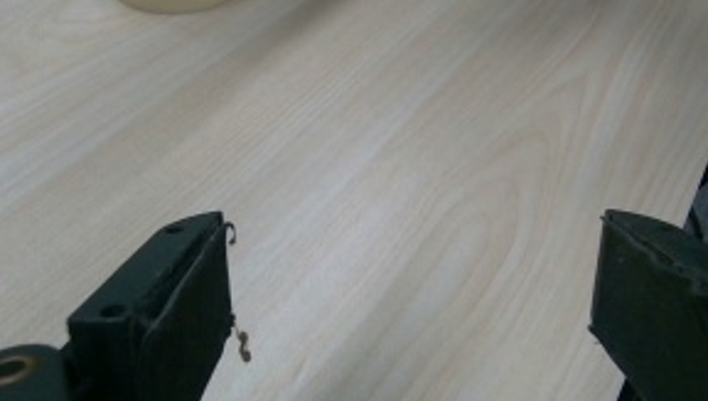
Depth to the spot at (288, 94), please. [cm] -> approximately 21.7 cm
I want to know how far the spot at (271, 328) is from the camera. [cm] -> approximately 15.7 cm
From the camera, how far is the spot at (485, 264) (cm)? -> approximately 17.7 cm
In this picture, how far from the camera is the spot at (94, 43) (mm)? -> approximately 225 mm
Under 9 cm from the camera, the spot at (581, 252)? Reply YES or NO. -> NO
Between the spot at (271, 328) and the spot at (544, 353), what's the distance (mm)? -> approximately 83 mm
